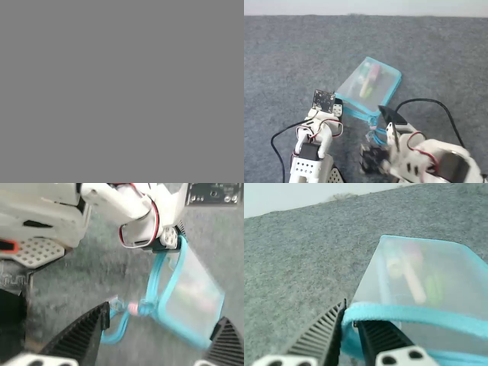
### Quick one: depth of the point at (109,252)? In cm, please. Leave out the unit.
30.0

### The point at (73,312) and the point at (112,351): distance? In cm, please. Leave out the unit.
9.0

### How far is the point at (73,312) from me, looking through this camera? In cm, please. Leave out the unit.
26.5

